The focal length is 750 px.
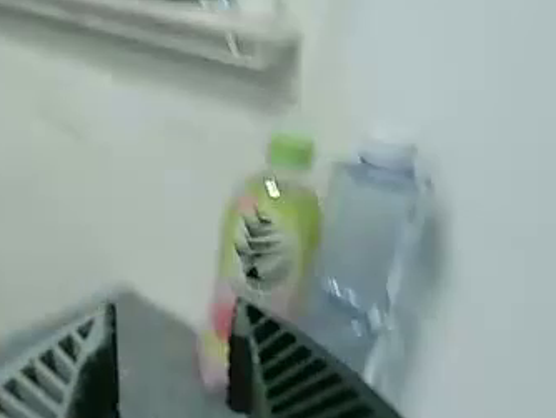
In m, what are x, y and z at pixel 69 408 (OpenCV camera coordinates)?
(-0.028, 0.026, 0.097)

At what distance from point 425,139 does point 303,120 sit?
89 millimetres

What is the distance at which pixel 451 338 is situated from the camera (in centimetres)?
52.8

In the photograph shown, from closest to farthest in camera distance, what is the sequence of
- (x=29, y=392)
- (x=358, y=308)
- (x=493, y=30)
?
1. (x=29, y=392)
2. (x=493, y=30)
3. (x=358, y=308)

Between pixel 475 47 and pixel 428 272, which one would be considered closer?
pixel 475 47

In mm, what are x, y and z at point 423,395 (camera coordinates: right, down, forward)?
(101, 131, 549)

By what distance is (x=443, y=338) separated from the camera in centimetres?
53.1

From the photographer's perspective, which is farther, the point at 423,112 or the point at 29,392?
the point at 423,112

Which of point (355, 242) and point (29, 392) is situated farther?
point (355, 242)

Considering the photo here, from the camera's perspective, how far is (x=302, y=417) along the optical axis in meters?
0.099

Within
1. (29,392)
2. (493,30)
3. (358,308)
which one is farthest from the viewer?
(358,308)

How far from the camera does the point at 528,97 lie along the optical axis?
0.468m

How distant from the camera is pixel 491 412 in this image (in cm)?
52.6

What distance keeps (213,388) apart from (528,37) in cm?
31.1

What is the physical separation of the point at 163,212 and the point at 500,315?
27.7cm

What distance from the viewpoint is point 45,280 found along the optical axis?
2.410 ft

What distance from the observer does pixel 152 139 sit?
24.51 inches

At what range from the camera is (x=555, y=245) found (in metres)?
0.479

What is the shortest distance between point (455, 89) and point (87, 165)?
0.338 meters

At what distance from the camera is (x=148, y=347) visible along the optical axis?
60.3cm

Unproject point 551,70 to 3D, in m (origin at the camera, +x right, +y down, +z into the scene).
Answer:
(0.158, -0.080, 0.459)

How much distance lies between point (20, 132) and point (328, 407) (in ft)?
2.186

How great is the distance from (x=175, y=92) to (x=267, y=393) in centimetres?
51.5
